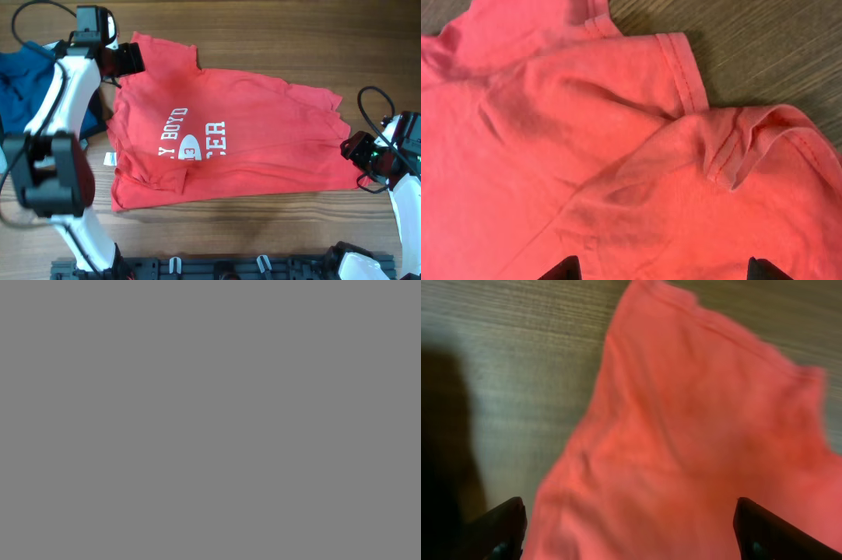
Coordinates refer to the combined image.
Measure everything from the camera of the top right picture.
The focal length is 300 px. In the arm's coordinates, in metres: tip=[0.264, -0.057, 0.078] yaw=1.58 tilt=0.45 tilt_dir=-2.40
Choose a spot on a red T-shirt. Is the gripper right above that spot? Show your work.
Red T-shirt: at (749, 172)
Going straight down, the gripper lands at: (717, 205)
Error right in the image: about 0.019 m
Error up in the image: about 0.023 m
Image right, in the arm's axes = (cos(yaw), sin(yaw)) = (cos(1.58), sin(1.58)) = (-0.009, 1.000)
Image up, in the arm's axes = (-sin(yaw), cos(yaw)) = (-1.000, -0.009)
Move = error right * image right + error up * image up = 0.019 * (-0.009, 1.000) + 0.023 * (-1.000, -0.009) = (-0.023, 0.019) m
Target = tip + move = (0.264, -0.057) + (-0.023, 0.019) = (0.241, -0.038) m
Length of the move = sqrt((-0.023)^2 + 0.019^2) = 0.030 m
Lined up (within 0.02 m)? 0.030 >= 0.02, so no
